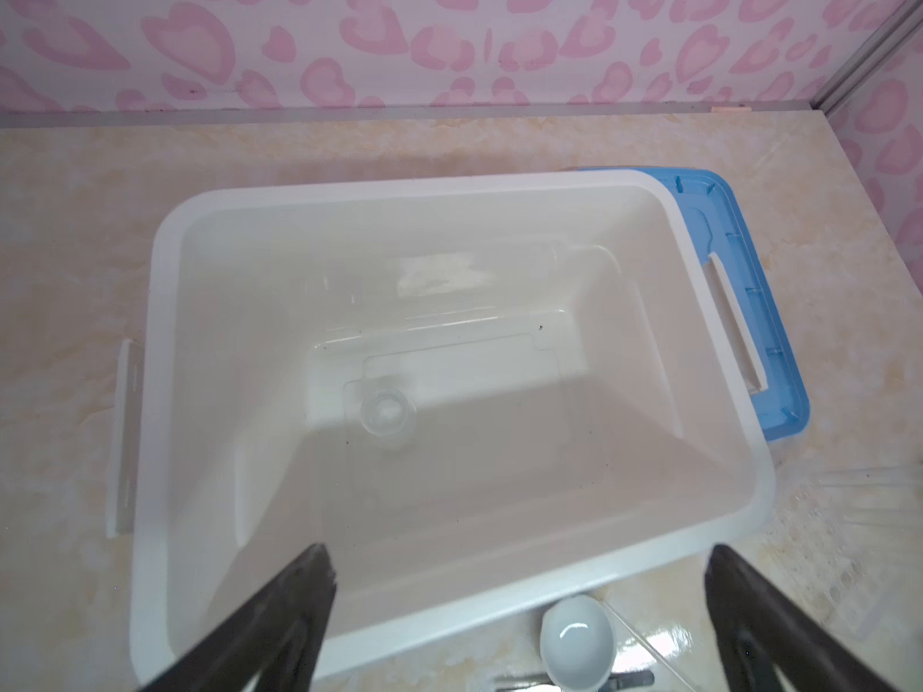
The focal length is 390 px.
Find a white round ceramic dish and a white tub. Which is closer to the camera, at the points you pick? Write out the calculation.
White round ceramic dish: at (577, 630), depth ≈ 33.2 cm
White tub: at (504, 296), depth ≈ 38.6 cm
Compare the depths: 33.2 < 38.6
Closer: white round ceramic dish
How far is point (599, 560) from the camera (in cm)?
20.1
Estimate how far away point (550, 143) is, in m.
0.509
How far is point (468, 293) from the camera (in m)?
0.364
